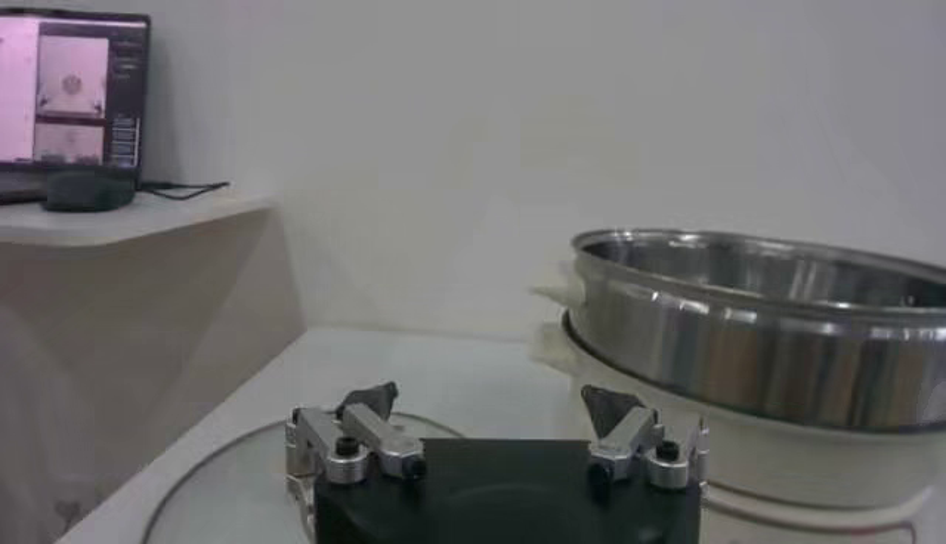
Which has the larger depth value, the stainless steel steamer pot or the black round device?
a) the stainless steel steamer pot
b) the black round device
b) the black round device
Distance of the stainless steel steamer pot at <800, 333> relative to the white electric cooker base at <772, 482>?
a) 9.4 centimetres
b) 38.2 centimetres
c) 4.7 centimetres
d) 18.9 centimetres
a) 9.4 centimetres
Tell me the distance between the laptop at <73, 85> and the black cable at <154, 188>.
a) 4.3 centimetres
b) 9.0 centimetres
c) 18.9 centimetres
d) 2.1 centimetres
c) 18.9 centimetres
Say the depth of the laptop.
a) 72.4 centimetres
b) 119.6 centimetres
a) 72.4 centimetres
